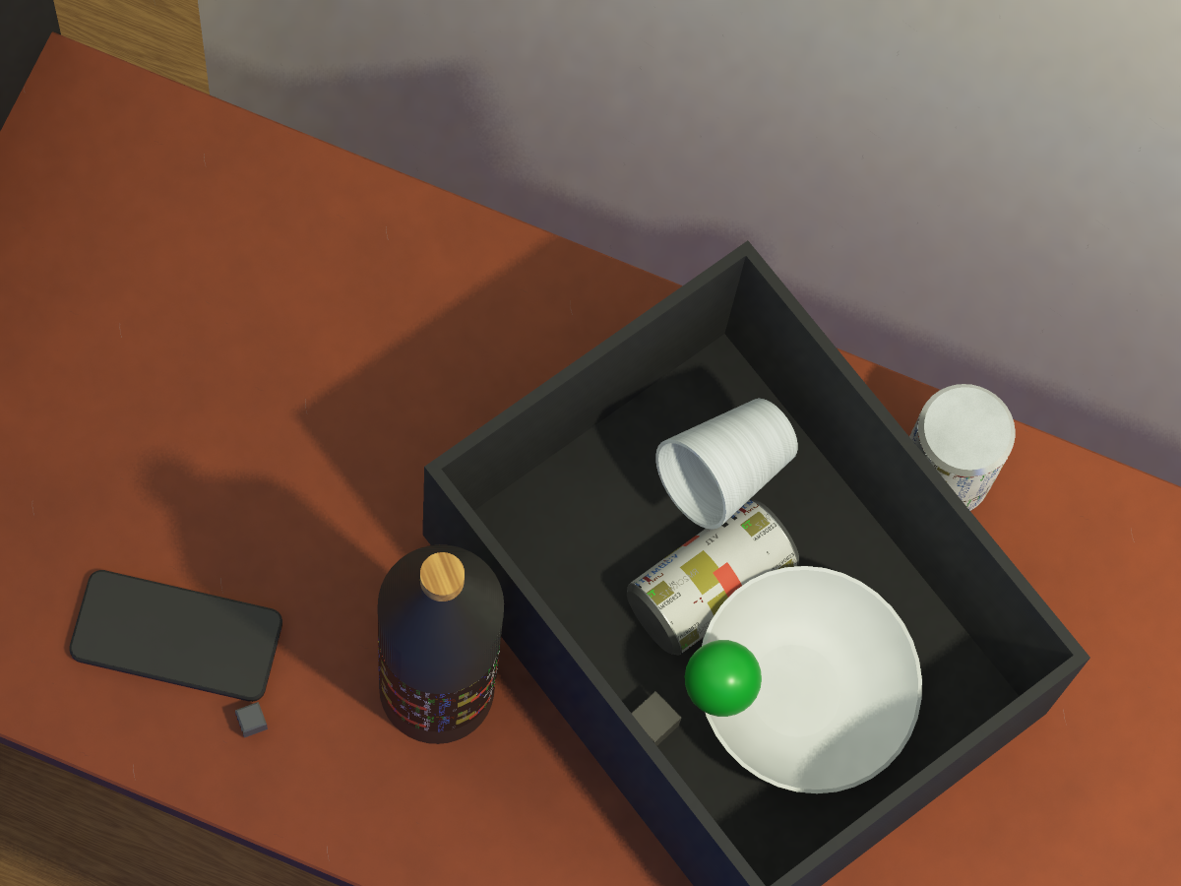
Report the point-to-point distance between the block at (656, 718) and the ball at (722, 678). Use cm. 10
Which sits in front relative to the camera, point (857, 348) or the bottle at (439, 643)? bottle at (439, 643)
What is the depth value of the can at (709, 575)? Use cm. 246
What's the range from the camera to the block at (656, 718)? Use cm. 246
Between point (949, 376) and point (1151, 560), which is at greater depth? point (949, 376)
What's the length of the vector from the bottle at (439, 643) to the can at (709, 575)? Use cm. 29
